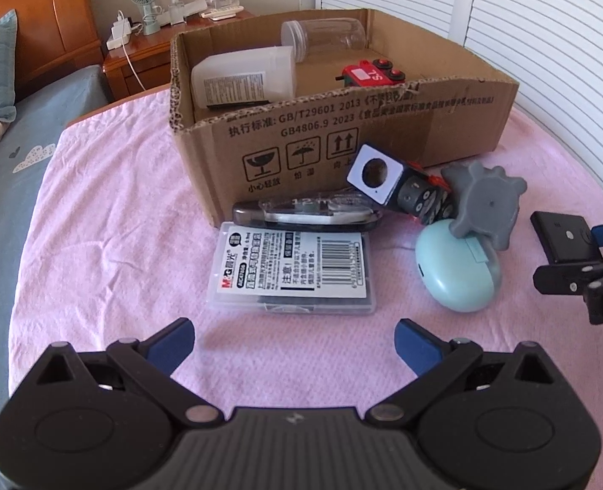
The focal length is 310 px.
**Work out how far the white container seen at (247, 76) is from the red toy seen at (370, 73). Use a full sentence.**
The actual distance between the white container seen at (247, 76) and the red toy seen at (370, 73) is close to 10.2 centimetres.

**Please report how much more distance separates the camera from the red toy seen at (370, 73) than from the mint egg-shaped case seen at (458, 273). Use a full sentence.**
Along the optical axis, the red toy seen at (370, 73) lies beyond the mint egg-shaped case seen at (458, 273) by 8.4 centimetres.

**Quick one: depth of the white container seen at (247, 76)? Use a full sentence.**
Along the camera's viewing axis, the white container seen at (247, 76) is 22.0 centimetres out.

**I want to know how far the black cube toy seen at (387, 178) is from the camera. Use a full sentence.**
The black cube toy seen at (387, 178) lies at roughly 16.3 centimetres from the camera.

